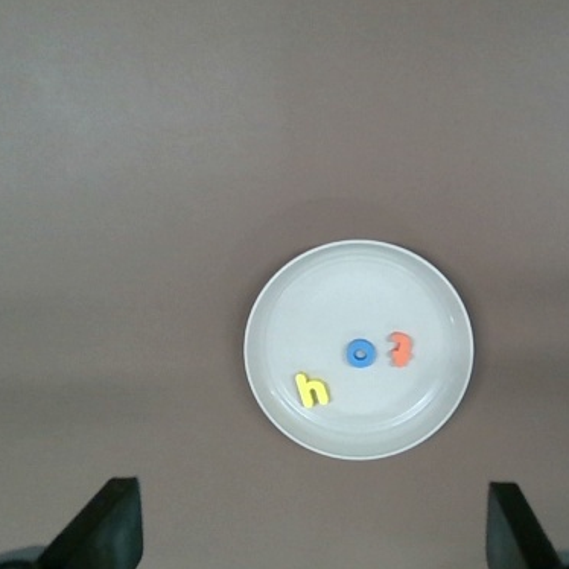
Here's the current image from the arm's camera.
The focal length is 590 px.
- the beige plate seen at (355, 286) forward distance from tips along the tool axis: 36 centimetres
